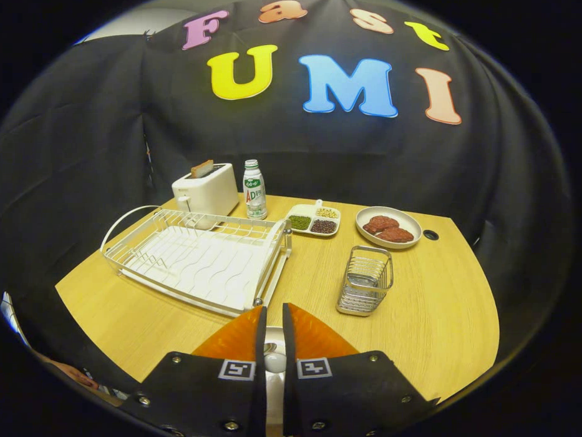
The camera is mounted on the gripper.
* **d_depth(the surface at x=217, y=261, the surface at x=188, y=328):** 16.8cm
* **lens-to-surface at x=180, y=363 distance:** 5.4cm
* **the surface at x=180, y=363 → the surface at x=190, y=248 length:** 46.7cm
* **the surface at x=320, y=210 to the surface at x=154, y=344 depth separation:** 43.5cm
